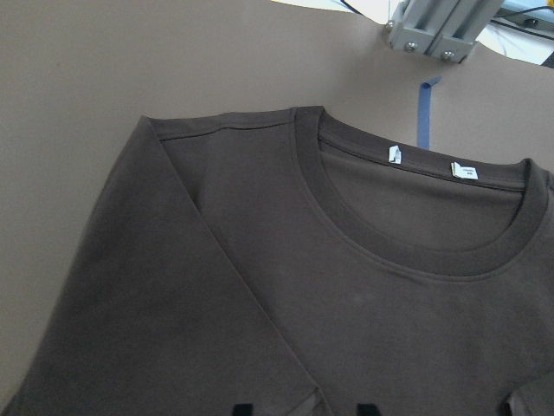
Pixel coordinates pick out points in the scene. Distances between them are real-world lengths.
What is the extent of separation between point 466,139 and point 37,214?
31.1cm

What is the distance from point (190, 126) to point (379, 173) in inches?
5.50

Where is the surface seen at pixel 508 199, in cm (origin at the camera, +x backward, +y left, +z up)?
(-30.0, -17.2, 0.8)

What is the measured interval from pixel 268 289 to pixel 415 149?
6.20 inches

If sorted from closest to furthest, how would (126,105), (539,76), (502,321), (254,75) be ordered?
(502,321)
(126,105)
(254,75)
(539,76)

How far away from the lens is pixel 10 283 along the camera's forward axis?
22.6 centimetres

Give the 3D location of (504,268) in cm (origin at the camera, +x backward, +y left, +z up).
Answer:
(-27.6, -15.6, -4.0)

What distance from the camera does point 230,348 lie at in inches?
8.98

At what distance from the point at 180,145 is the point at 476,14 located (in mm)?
243

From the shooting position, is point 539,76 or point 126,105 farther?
point 539,76

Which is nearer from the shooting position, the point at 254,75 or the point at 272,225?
the point at 272,225

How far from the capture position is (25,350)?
0.213m

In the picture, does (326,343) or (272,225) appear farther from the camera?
(272,225)

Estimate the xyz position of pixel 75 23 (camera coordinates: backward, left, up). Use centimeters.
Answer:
(-31.0, 15.6, 14.4)

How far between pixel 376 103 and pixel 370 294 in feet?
0.508

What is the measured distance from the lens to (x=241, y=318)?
236mm

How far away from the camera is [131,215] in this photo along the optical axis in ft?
0.827

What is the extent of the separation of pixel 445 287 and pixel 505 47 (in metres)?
0.360

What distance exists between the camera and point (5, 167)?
0.832ft

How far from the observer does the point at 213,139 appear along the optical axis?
0.284 meters

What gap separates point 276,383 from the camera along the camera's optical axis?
22.4 centimetres

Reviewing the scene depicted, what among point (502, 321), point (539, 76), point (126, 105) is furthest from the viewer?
point (539, 76)

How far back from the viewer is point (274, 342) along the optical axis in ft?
0.766
